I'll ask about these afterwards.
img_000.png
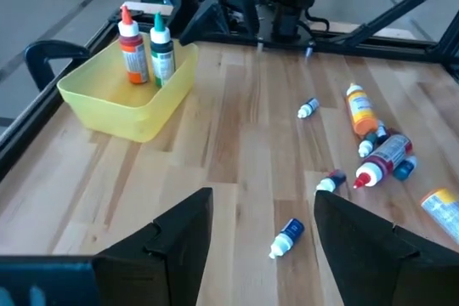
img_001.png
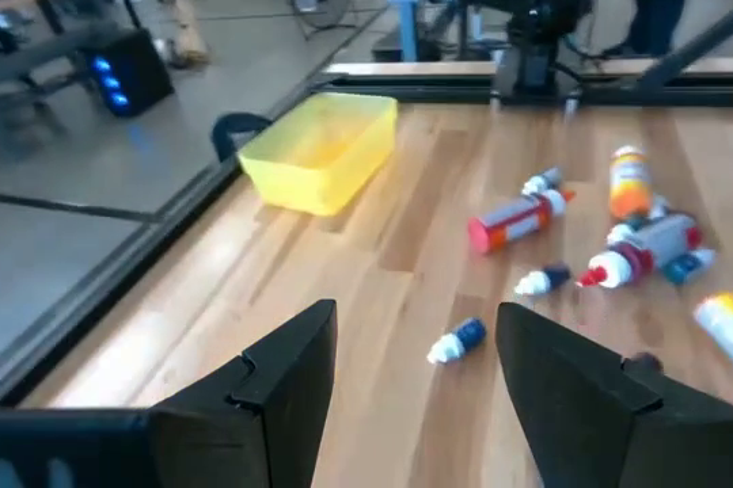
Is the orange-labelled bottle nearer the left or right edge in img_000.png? Right
